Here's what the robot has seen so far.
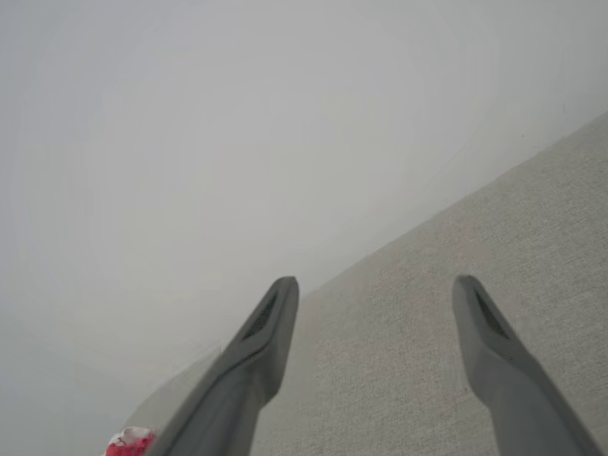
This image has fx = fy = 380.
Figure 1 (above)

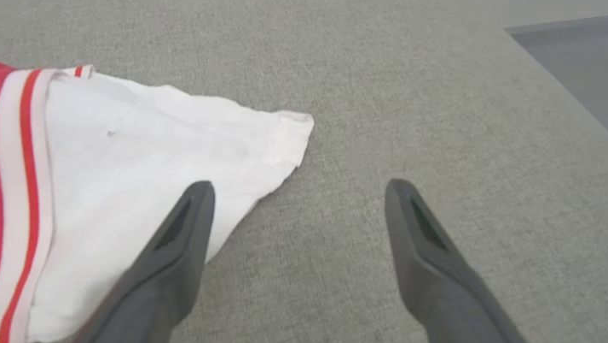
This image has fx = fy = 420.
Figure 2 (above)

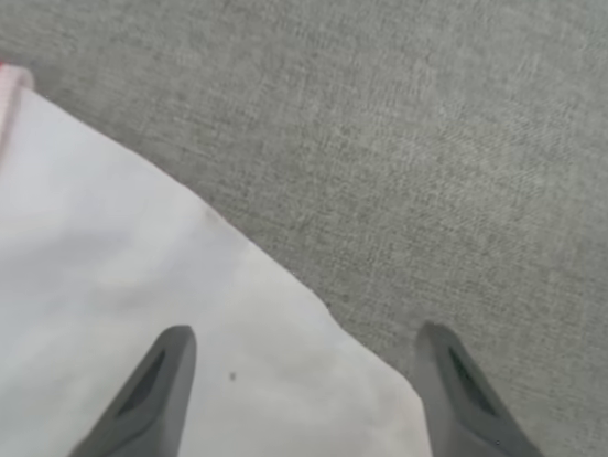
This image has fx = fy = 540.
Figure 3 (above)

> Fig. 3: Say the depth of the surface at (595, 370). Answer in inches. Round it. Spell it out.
Six inches
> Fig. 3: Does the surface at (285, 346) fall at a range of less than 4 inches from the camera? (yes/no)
No
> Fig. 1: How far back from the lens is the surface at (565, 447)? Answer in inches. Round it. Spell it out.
Two inches
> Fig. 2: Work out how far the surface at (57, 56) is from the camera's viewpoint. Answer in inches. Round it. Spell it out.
Nine inches
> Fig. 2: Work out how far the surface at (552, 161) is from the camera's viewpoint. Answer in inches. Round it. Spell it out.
Eight inches
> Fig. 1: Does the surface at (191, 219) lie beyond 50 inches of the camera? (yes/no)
No
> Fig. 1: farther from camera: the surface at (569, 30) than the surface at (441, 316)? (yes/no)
Yes
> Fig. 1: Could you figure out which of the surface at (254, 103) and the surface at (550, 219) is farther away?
The surface at (254, 103)
